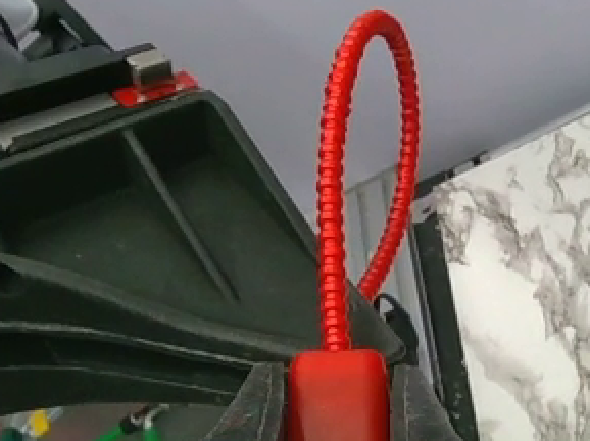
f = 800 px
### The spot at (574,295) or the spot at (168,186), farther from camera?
spot at (574,295)

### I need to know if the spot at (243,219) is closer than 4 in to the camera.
No

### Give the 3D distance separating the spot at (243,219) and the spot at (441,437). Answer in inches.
3.8

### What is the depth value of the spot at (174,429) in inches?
31.5

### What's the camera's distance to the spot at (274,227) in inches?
7.3

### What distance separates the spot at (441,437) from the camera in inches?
4.0

